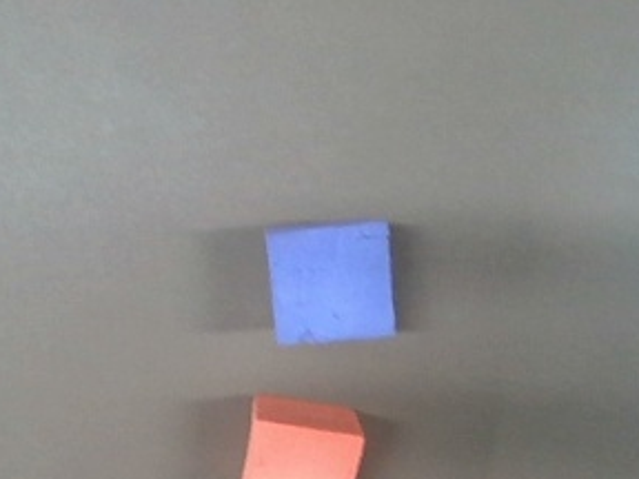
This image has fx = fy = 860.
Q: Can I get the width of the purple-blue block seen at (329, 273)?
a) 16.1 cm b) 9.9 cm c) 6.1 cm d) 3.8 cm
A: c) 6.1 cm
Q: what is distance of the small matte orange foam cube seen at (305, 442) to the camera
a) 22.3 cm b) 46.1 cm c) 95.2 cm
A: b) 46.1 cm
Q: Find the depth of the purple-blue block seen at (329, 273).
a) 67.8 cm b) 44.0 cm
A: b) 44.0 cm
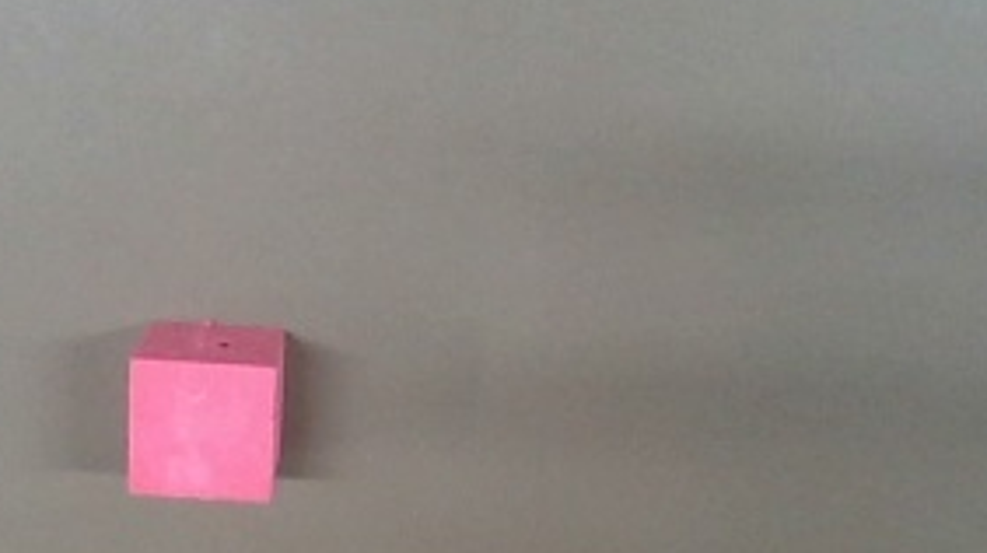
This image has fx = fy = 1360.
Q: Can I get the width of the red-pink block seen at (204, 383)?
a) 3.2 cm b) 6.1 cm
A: b) 6.1 cm
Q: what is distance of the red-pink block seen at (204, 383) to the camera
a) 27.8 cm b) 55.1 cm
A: b) 55.1 cm
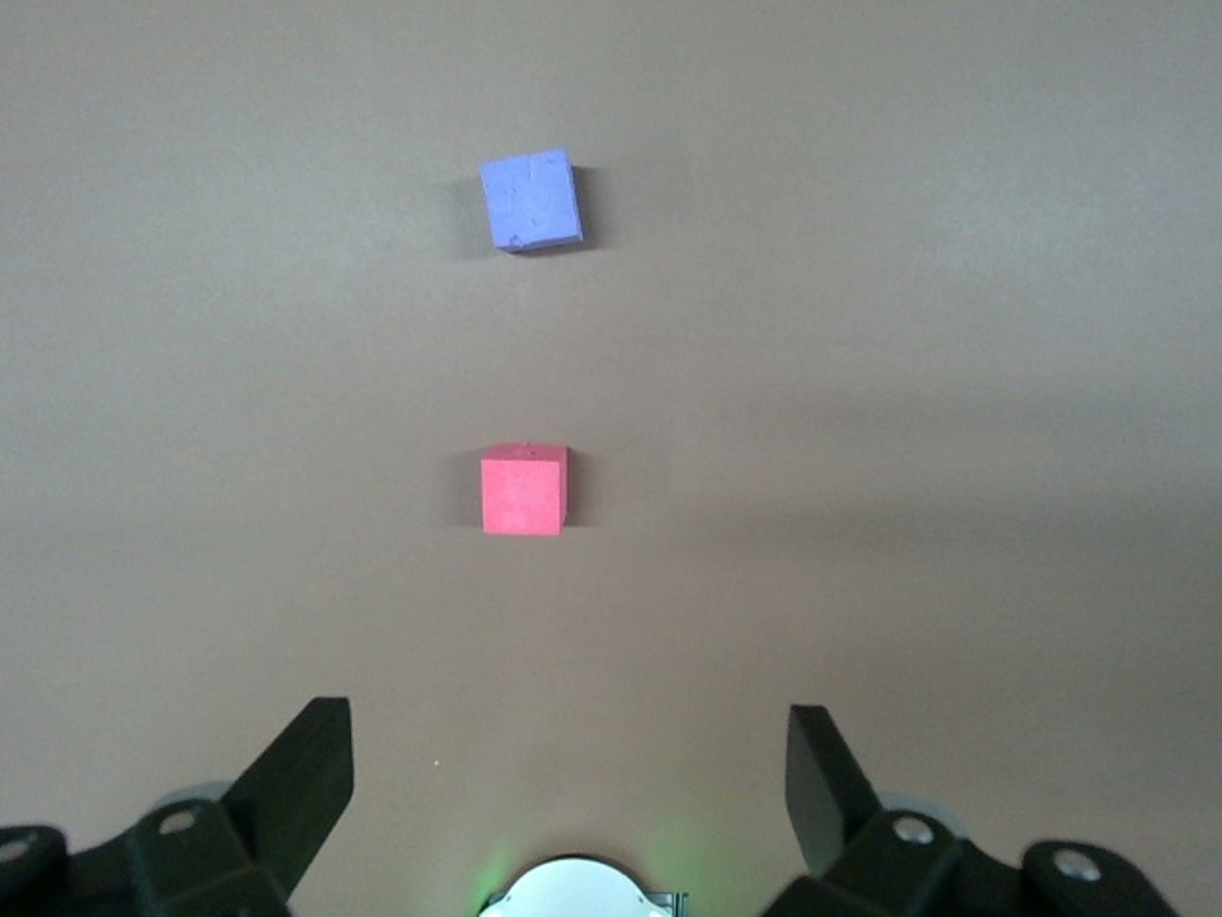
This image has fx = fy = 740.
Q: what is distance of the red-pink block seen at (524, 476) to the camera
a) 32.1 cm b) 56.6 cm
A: b) 56.6 cm
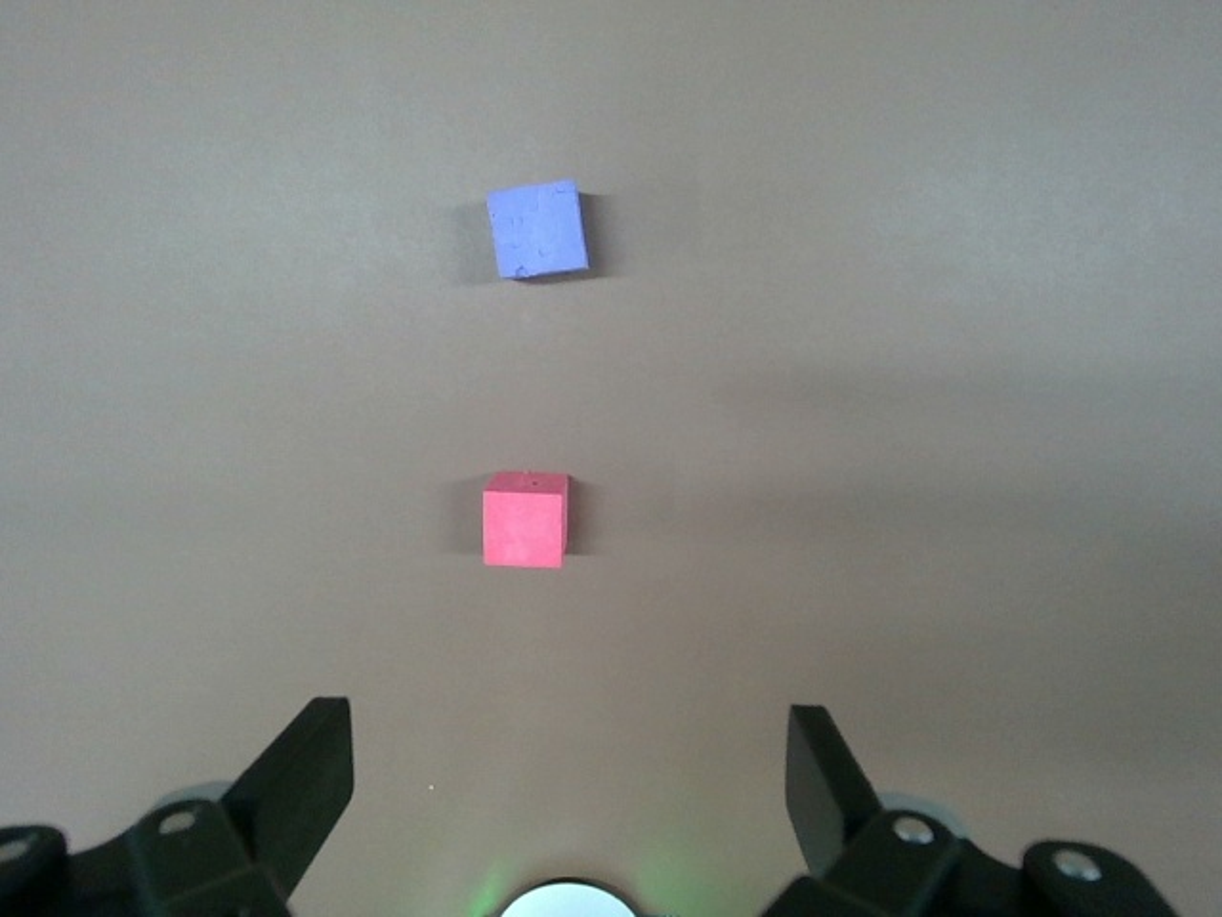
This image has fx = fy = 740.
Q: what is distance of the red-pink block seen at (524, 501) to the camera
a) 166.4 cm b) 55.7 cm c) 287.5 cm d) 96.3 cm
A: b) 55.7 cm
